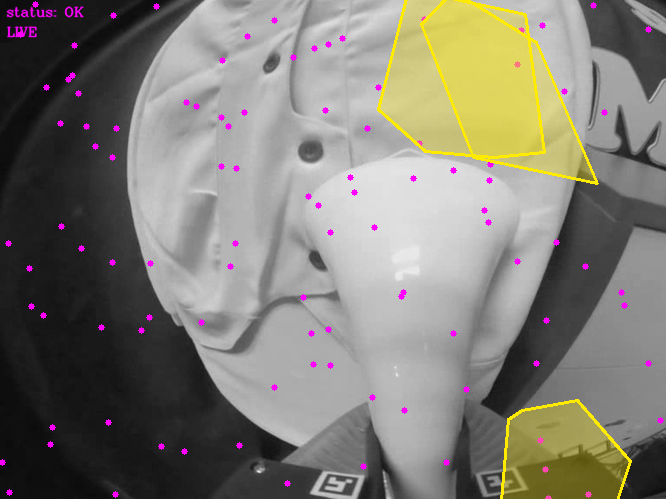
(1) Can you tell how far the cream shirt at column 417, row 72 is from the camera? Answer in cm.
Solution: 11.3cm
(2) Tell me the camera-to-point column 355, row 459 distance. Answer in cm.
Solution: 7.5cm
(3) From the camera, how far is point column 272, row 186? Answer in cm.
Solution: 16.5cm
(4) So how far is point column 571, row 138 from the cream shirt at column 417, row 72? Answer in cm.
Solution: 9.2cm
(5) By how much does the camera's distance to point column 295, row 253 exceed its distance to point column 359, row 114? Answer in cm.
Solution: 4.6cm
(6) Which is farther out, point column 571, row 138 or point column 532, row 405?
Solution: point column 532, row 405
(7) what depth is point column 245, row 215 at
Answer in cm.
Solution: 18.0cm
